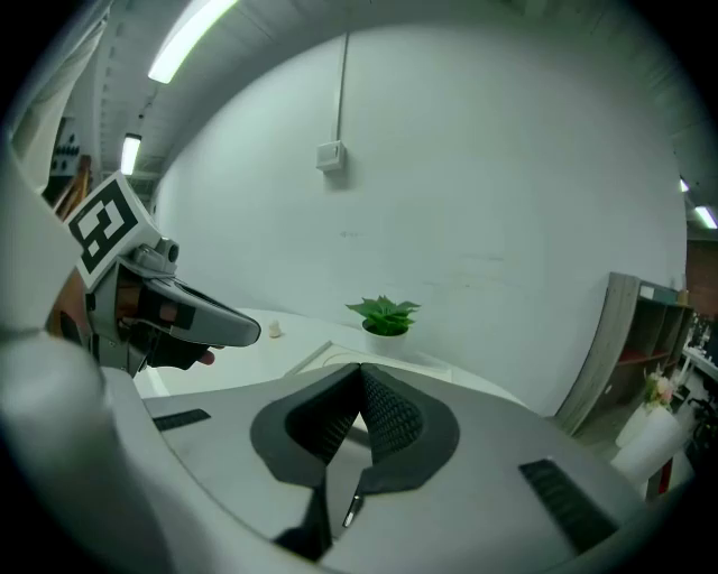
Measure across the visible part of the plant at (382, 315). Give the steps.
Actual size: about 15.7 cm
Edge pixels: (349, 308), (413, 322)
Apparent size = sqrt((413 - 349)^2 + (322 - 308)^2) = 66 px
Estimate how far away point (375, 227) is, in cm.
52.5
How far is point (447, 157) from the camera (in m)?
0.41
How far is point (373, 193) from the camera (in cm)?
50.8
